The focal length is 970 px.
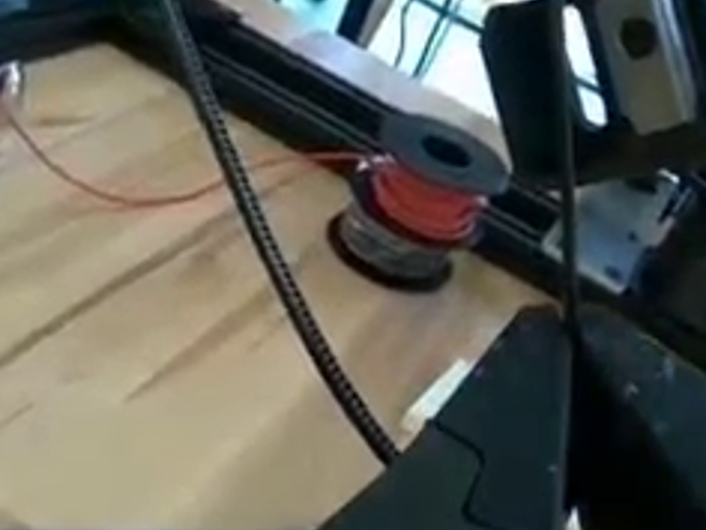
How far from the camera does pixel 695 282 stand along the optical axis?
0.474 metres

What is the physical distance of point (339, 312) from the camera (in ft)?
1.450

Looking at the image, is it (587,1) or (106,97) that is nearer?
(587,1)

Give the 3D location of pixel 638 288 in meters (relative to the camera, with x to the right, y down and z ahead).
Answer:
(0.148, 0.012, 0.488)

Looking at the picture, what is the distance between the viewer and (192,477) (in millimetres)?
339

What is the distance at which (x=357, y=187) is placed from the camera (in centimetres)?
47.1

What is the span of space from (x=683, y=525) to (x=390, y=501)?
19 mm

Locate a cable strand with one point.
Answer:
[240, 190]

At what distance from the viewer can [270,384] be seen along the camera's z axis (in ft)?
1.271

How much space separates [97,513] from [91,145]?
217 millimetres

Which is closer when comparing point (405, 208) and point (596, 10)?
point (596, 10)

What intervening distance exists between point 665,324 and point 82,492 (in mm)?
294

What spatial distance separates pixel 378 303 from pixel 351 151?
0.386ft

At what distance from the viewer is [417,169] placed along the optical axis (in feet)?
1.460

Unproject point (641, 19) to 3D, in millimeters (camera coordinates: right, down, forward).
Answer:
(48, -41, 155)

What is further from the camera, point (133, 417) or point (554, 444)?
point (133, 417)

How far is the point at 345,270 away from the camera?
469 mm

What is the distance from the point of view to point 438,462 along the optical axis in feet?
0.230
